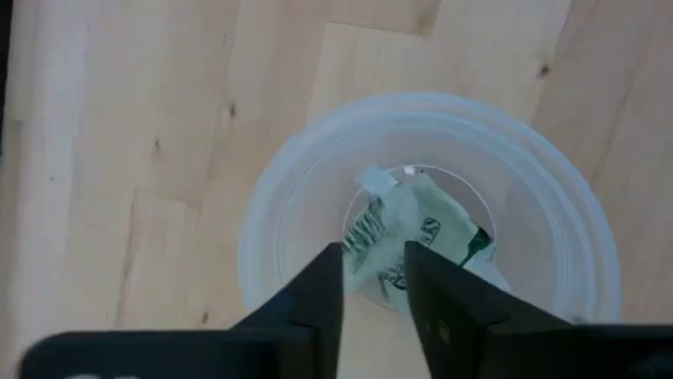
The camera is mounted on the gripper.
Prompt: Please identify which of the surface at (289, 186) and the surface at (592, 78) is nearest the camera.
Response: The surface at (592, 78).

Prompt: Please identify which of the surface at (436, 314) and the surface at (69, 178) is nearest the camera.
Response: The surface at (436, 314).

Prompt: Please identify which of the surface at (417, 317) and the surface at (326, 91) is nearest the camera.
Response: The surface at (417, 317).

